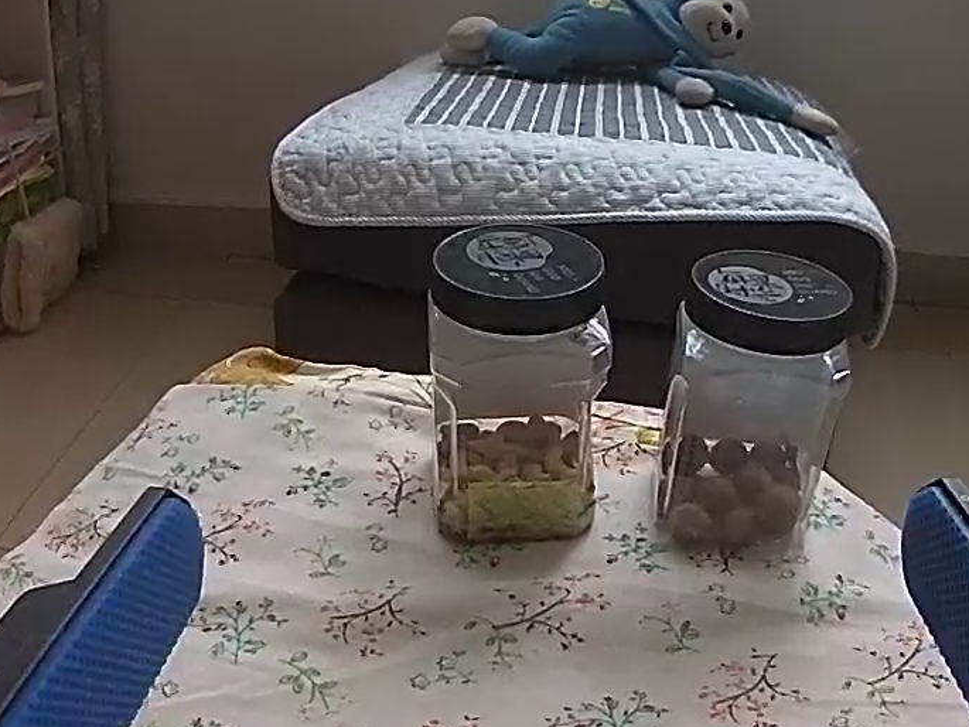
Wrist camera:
| the nut jar located at [518, 323] width estimate | 91 mm |
| depth at the blue plush monkey | 1024 mm |
| depth at the nut jar located at [518, 323] | 432 mm |
| the nut jar located at [518, 323] end-to-end length | 186 mm |
